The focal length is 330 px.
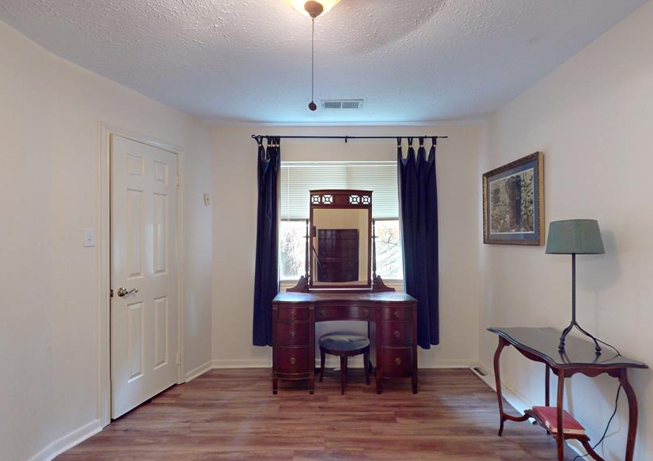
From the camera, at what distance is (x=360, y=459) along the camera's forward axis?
1.93 metres

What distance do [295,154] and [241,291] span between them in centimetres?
149

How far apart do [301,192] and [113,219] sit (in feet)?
5.33

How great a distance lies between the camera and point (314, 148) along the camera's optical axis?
131 inches

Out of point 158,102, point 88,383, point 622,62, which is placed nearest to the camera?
point 622,62

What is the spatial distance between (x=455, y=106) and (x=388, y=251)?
1.47m

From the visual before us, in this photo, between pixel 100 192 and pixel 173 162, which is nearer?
pixel 100 192

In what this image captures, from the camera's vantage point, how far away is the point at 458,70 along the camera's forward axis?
7.14 feet

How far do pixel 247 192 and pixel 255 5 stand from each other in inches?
76.3

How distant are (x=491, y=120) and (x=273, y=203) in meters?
2.21

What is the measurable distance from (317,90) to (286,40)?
0.65 metres

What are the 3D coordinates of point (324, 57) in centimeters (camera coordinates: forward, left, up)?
(204, 0, 107)

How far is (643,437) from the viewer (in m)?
1.51

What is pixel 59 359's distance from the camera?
2082 mm

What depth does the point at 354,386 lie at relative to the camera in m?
2.86

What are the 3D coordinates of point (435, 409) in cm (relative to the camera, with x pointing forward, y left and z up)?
(246, -84, -137)

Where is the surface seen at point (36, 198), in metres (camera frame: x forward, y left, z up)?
(1.94, 1.66, 0.18)

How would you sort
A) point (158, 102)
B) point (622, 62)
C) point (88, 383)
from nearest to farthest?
1. point (622, 62)
2. point (88, 383)
3. point (158, 102)

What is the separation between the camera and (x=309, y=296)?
9.58ft

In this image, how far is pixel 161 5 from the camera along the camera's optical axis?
1.60 metres

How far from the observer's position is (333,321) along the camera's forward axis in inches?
119

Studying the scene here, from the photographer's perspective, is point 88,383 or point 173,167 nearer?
point 88,383

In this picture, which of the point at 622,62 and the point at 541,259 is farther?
the point at 541,259
